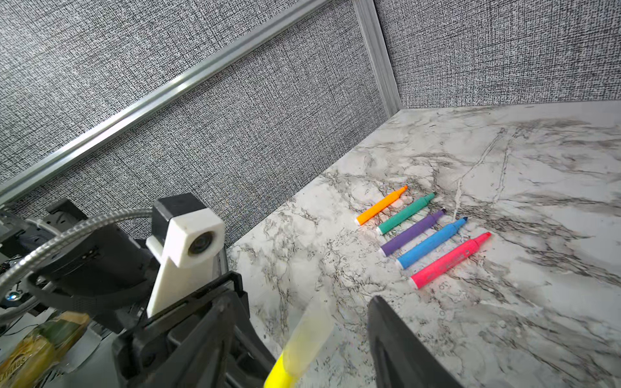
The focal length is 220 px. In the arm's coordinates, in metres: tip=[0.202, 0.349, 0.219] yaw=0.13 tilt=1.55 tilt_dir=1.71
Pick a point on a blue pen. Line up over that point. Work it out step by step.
Blue pen: at (449, 231)
Spot straight below the gripper: (326, 339)
Error right in the picture: about 0.131 m
Error up in the picture: about 0.189 m
Picture right, in the arm's axes = (cos(yaw), sin(yaw)) = (cos(0.13), sin(0.13)) = (0.992, 0.130)
Picture up, in the arm's axes = (-sin(yaw), cos(yaw)) = (-0.130, 0.992)
Move = error right * picture right + error up * picture up = 0.131 * (0.992, 0.130) + 0.189 * (-0.130, 0.992) = (0.105, 0.205) m
New position = tip + move = (0.202, 0.349) + (0.105, 0.205) = (0.307, 0.554) m
Distance to move = sqrt(0.105^2 + 0.205^2) = 0.230 m
Lined up before the move (within 0.02 m)? 0.230 >= 0.02, so no
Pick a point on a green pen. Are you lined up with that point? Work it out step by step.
Green pen: at (421, 202)
Spot straight below the gripper: (326, 339)
Error right in the picture: about 0.126 m
Error up in the picture: about 0.261 m
Picture right, in the arm's axes = (cos(yaw), sin(yaw)) = (cos(0.13), sin(0.13)) = (0.992, 0.130)
Picture up, in the arm's axes = (-sin(yaw), cos(yaw)) = (-0.130, 0.992)
Move = error right * picture right + error up * picture up = 0.126 * (0.992, 0.130) + 0.261 * (-0.130, 0.992) = (0.091, 0.275) m
New position = tip + move = (0.202, 0.349) + (0.091, 0.275) = (0.293, 0.624) m
Distance to move = sqrt(0.091^2 + 0.275^2) = 0.290 m
Lined up (within 0.02 m)? 0.290 >= 0.02, so no
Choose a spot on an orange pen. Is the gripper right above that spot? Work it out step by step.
Orange pen: at (395, 194)
Spot straight below the gripper: (326, 339)
Error right in the picture: about 0.099 m
Error up in the picture: about 0.308 m
Picture right, in the arm's axes = (cos(yaw), sin(yaw)) = (cos(0.13), sin(0.13)) = (0.992, 0.130)
Picture up, in the arm's axes = (-sin(yaw), cos(yaw)) = (-0.130, 0.992)
Move = error right * picture right + error up * picture up = 0.099 * (0.992, 0.130) + 0.308 * (-0.130, 0.992) = (0.058, 0.318) m
New position = tip + move = (0.202, 0.349) + (0.058, 0.318) = (0.260, 0.667) m
Distance to move = sqrt(0.058^2 + 0.318^2) = 0.323 m
Lined up (within 0.02 m)? 0.323 >= 0.02, so no
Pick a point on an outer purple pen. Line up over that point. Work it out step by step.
Outer purple pen: at (406, 236)
Spot straight below the gripper: (326, 339)
Error right in the picture: about 0.076 m
Error up in the picture: about 0.208 m
Picture right, in the arm's axes = (cos(yaw), sin(yaw)) = (cos(0.13), sin(0.13)) = (0.992, 0.130)
Picture up, in the arm's axes = (-sin(yaw), cos(yaw)) = (-0.130, 0.992)
Move = error right * picture right + error up * picture up = 0.076 * (0.992, 0.130) + 0.208 * (-0.130, 0.992) = (0.048, 0.216) m
New position = tip + move = (0.202, 0.349) + (0.048, 0.216) = (0.250, 0.565) m
Distance to move = sqrt(0.048^2 + 0.216^2) = 0.221 m
Lined up before the move (within 0.02 m)? 0.221 >= 0.02, so no
